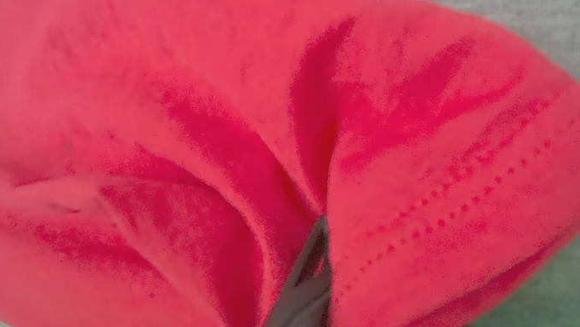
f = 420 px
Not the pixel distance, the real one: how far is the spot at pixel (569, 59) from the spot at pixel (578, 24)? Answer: Approximately 0.7 centimeters
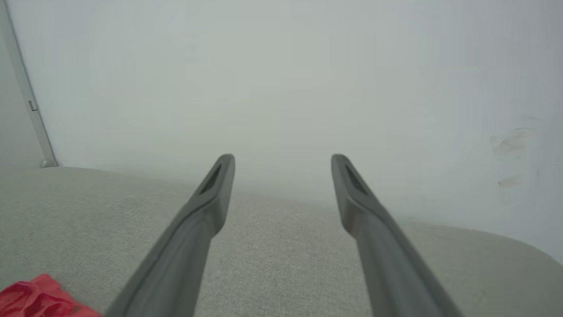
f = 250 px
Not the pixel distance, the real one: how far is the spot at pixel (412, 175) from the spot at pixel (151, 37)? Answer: Approximately 74.7 centimeters
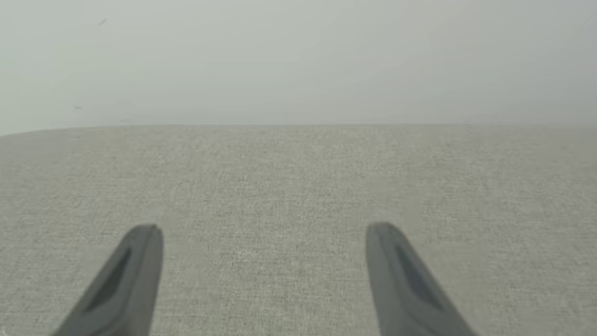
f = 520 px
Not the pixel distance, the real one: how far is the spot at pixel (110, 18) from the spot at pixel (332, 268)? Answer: Approximately 49.2 centimeters
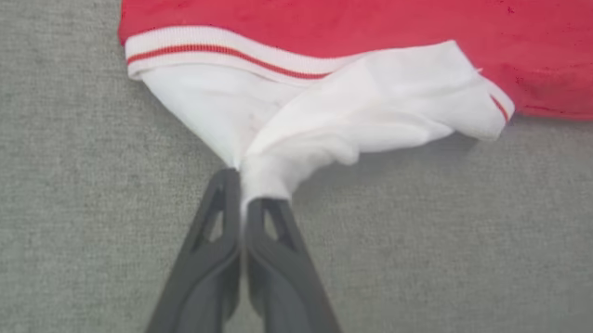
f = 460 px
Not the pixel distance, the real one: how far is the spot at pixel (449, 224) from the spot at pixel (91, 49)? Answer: Approximately 15.9 centimeters
